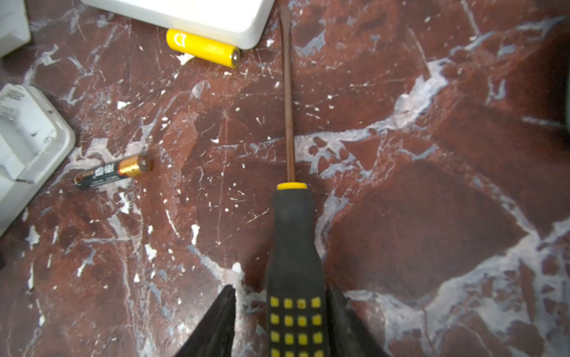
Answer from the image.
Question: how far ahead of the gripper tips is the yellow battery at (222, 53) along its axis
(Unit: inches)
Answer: Approximately 2.6 in.

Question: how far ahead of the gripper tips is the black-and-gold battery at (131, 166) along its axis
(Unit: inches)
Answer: Approximately 1.6 in.

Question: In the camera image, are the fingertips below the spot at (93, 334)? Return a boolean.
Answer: False.

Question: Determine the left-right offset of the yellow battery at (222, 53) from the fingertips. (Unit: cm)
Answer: Left 2.8 cm.

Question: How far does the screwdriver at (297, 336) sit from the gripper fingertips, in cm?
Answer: Approximately 2.2 cm.

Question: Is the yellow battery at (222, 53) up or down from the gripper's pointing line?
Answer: Up.

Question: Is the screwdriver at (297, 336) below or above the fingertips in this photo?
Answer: Below.

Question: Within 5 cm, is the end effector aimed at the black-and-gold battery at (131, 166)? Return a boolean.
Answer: False

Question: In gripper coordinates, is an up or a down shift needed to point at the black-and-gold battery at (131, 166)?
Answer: Up.

